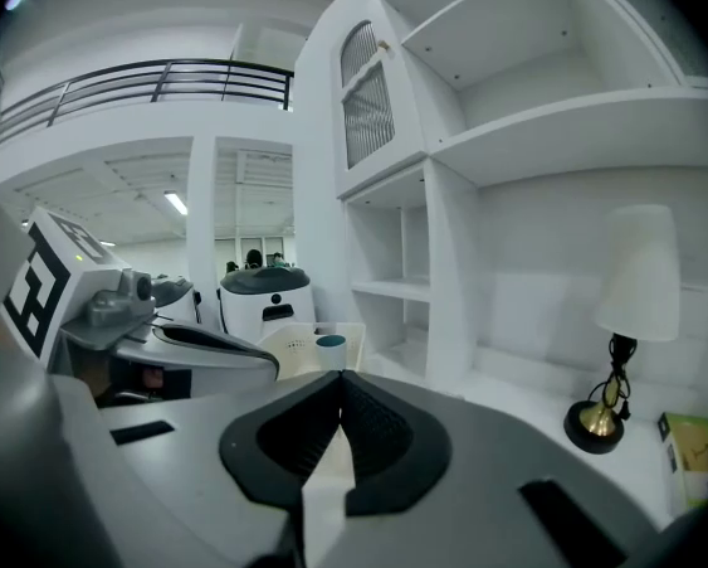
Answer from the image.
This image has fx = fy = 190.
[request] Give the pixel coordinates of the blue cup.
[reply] (x=332, y=349)
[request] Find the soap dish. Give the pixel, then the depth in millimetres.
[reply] I can't tell, because I don't see any soap dish.
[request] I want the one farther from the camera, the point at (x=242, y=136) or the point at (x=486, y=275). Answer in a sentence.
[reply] Between the point at (x=242, y=136) and the point at (x=486, y=275), the more distant from the lens is the point at (x=242, y=136).
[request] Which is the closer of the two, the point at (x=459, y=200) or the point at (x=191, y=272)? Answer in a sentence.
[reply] Depth-wise, of the point at (x=459, y=200) and the point at (x=191, y=272), the nearer is the point at (x=459, y=200).
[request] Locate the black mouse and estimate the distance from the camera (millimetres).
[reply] This image doesn't seem to have a black mouse in it.
